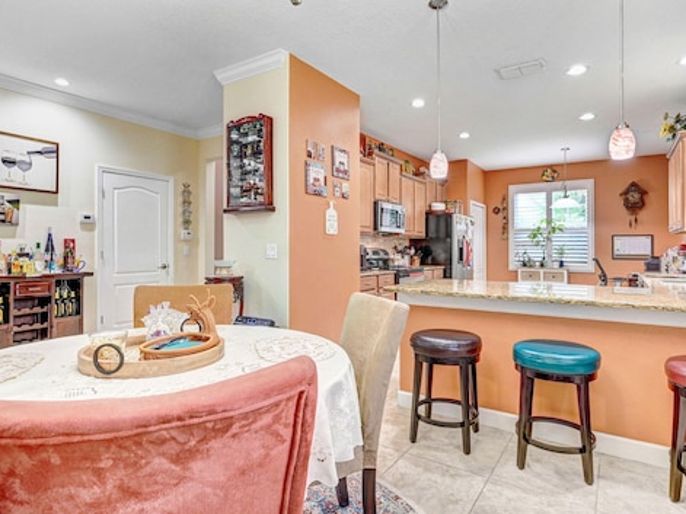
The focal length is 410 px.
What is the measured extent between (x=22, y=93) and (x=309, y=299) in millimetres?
3239

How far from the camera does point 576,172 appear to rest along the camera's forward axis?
691cm

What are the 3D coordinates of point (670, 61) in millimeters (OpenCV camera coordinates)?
(2701, -1605, 3321)

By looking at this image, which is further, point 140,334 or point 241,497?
point 140,334

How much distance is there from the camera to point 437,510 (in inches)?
69.8

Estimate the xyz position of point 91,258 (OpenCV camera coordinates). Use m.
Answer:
(-2.61, 0.02, 4.27)

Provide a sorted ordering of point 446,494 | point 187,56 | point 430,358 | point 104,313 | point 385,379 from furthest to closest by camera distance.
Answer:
point 104,313, point 187,56, point 430,358, point 446,494, point 385,379

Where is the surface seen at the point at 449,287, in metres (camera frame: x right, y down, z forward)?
(0.72, 0.21, 2.74)

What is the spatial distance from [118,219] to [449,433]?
157 inches

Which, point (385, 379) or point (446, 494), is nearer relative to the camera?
point (385, 379)

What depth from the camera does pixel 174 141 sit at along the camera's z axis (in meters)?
5.10

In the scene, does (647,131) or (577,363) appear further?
(647,131)

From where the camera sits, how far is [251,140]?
3.29 meters

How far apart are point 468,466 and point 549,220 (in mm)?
6013

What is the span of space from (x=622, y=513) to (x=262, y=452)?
188cm

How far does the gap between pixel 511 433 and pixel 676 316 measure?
1123mm

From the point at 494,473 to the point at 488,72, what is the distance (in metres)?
3.12

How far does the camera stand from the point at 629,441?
217 centimetres

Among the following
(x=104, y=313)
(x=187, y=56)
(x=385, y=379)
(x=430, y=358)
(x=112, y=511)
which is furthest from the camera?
(x=104, y=313)

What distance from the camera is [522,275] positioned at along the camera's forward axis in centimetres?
717

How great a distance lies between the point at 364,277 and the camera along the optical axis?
4.59 meters

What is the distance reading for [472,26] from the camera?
2.83 metres

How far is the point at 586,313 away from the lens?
7.43ft
